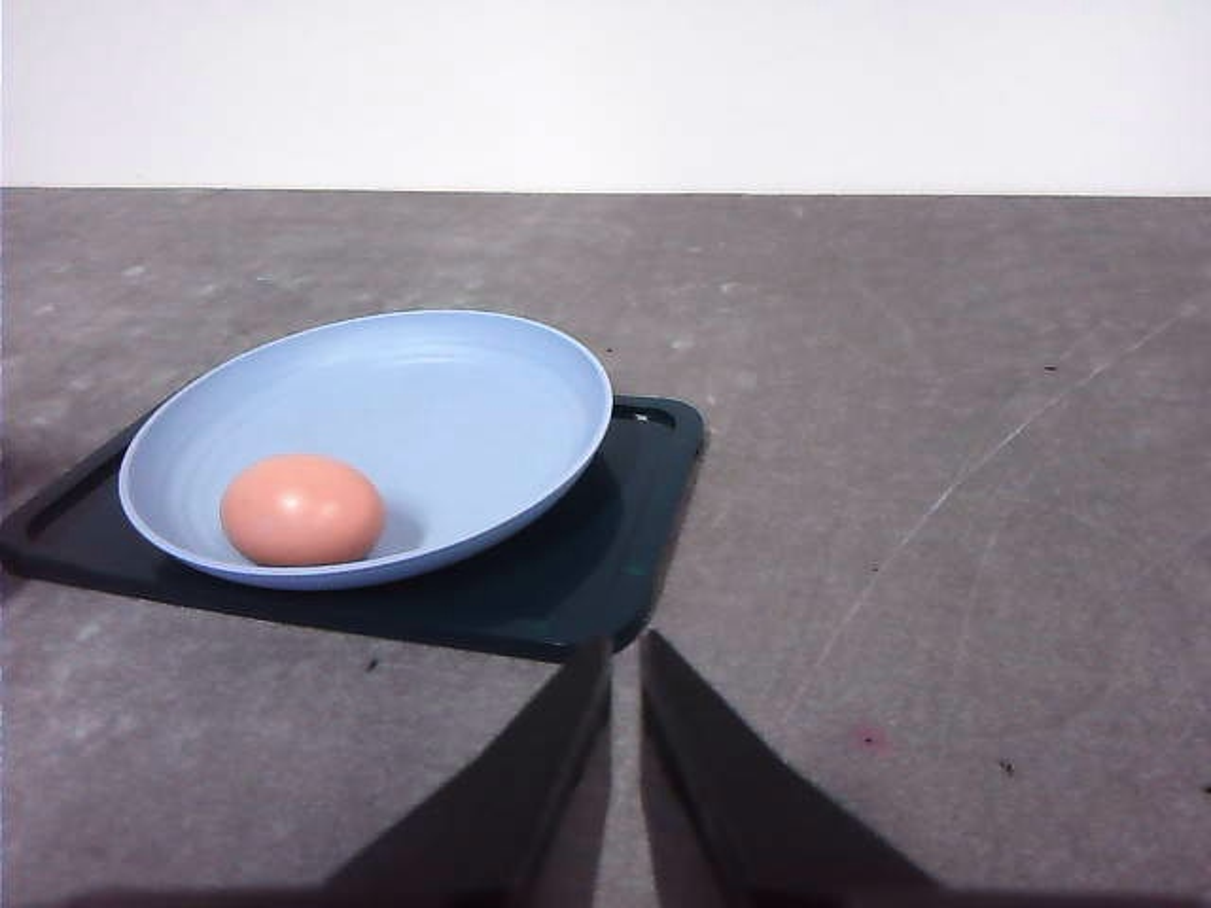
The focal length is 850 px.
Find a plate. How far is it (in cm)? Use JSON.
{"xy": [473, 415], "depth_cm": 39.9}
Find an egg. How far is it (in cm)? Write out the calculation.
Position in the image: (296, 509)
Endpoints: (220, 509), (385, 509)
Span in the image = 385 - 220 = 165 px
Physical span ≈ 5.6 cm
Distance from the camera = focal length * physical span / span in the image = 850 * 5.6 / 165 = 28.8 cm
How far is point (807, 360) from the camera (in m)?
0.452
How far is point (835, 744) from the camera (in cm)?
25.0
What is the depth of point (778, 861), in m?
0.069
